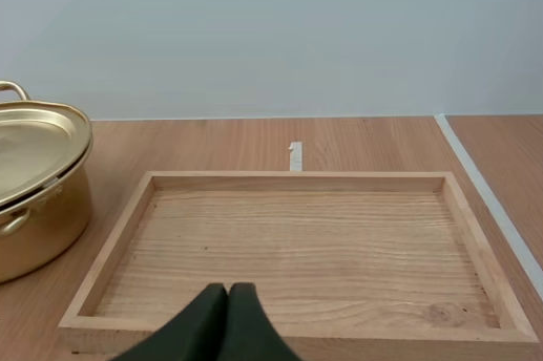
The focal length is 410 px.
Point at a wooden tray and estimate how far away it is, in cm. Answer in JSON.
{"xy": [374, 268], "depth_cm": 27.5}
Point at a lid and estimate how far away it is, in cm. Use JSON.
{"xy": [22, 144], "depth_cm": 30.0}
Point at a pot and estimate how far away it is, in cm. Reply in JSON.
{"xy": [13, 186], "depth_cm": 26.0}
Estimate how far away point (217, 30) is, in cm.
42.4
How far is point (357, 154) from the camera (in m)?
0.41
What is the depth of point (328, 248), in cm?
29.2
